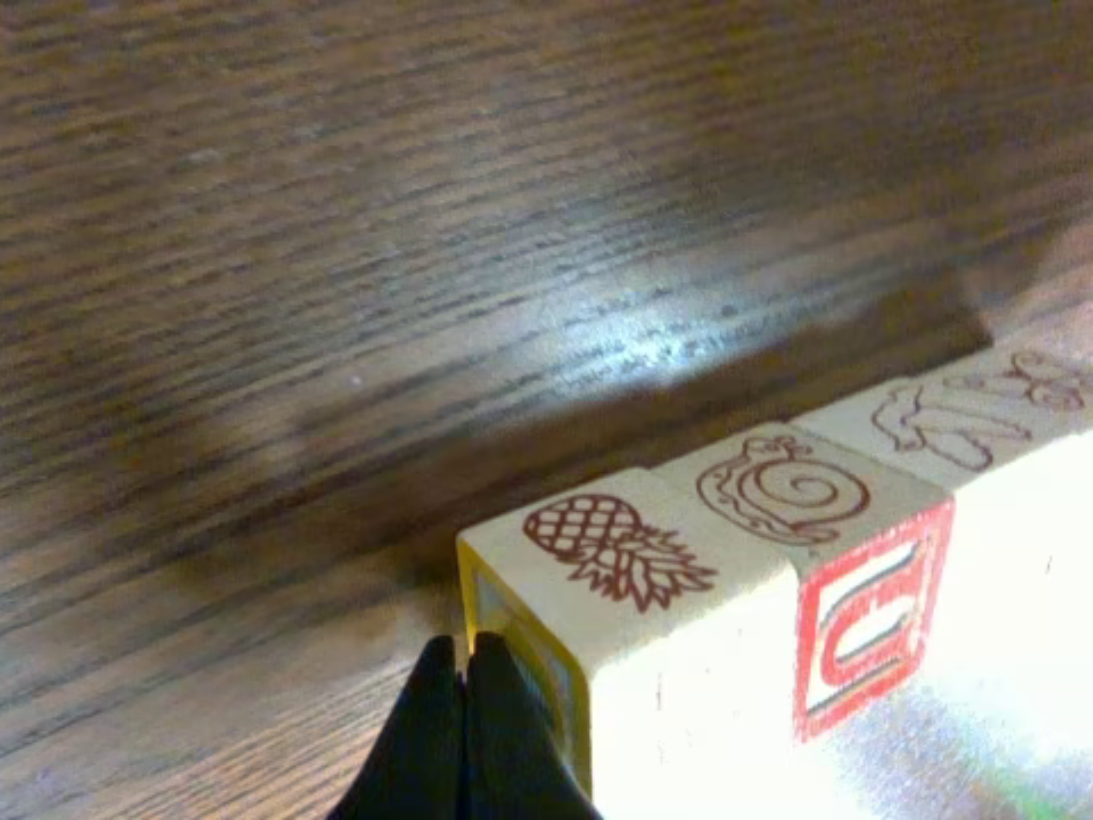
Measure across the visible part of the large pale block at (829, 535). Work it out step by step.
Actual size ≈ 4.1 cm
Opposite edges: (770, 425), (907, 677)
Apparent size = √((907 − 770)² + (677 − 425)²) = 287 px
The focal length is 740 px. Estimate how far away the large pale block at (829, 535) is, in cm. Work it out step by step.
Depth = focal length × actual size ÷ apparent size = 740 × 4.1 ÷ 287 = 10.6 cm
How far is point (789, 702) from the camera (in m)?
0.092
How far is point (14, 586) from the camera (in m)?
0.075
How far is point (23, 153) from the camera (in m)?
0.064
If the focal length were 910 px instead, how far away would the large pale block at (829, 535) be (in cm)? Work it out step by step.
Depth = focal length × actual size ÷ apparent size = 910 × 4.1 ÷ 287 = 13.0 cm
